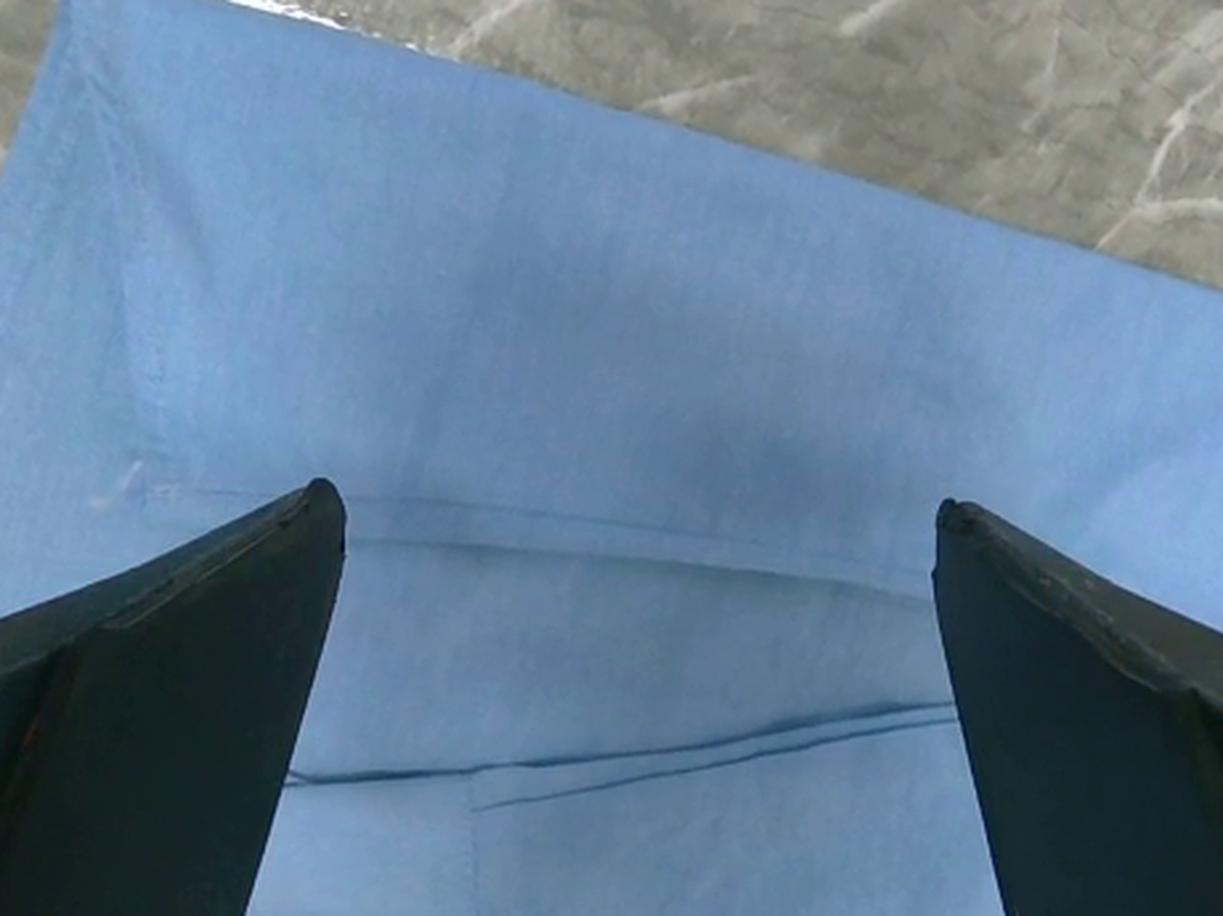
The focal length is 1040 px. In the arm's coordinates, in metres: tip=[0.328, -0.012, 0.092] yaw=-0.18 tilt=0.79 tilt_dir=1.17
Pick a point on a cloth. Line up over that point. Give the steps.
Cloth: pixel (640, 386)
Spot straight below the gripper: (572, 435)
Gap right in the picture ≈ 0.014 m
Gap up in the picture ≈ 0.010 m
Picture right, in the arm's axes = (cos(yaw), sin(yaw)) = (cos(-0.18), sin(-0.18)) = (0.984, -0.179)
Picture up, in the arm's axes = (-sin(yaw), cos(yaw)) = (0.179, 0.984)
Move = gap right × picture right + gap up × picture up = 0.014 × (0.984, -0.179) + 0.010 × (0.179, 0.984) = (0.016, 0.007) m
Target = tip + move = (0.328, -0.012) + (0.016, 0.007) = (0.344, -0.005) m
Distance to move = √(0.016² + 0.007²) = 0.017 m
Lined up before the move (within 0.02 m)? 0.017 < 0.02, so yes
